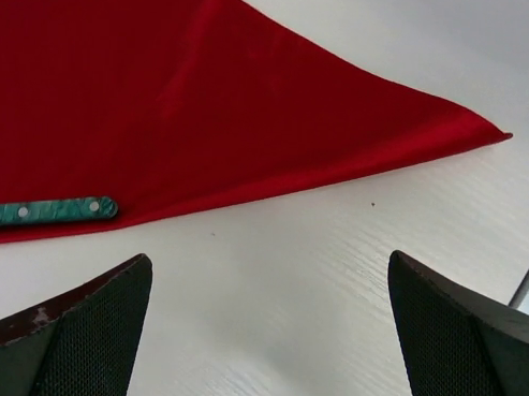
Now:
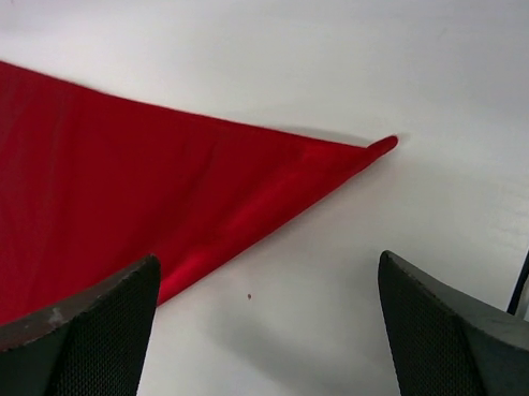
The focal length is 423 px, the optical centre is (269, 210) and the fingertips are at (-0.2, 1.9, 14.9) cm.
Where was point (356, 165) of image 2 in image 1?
[475, 144]
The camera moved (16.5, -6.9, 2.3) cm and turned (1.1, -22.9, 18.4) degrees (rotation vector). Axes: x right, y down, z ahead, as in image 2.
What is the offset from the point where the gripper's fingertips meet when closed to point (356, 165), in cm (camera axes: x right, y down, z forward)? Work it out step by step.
Match in image 1: (475, 144)
Lens distortion: small
Without the rotation = (475, 144) rotated by (-1.1, 22.9, -18.4) degrees = (699, 16)
Shift in x = 699 - 356 = 343 px
Pixels from centre = 699 - 269 = 430 px
Depth = (focal length * move right - pixels from centre * move ahead) / shift = (423 * 16.5 - 430 * 2.3) / 343 = (6979.5 - 989) / 343 = 5990.5 / 343 = 17.5 cm
Right of the camera = (x - centre x) * depth / focal length = (356 - 269) * 17.5 / 423 = 3.6 cm
Down from the camera = (y - centre y) * depth / focal length = (165 - 210) * 17.5 / 423 = -1.9 cm
Offset = (right, down, depth) - fingertips = (3.6, -1.9, 17.5) - (-0.2, 1.9, 14.9) = (3.8, -3.8, 2.6) cm
Between the fingers? no
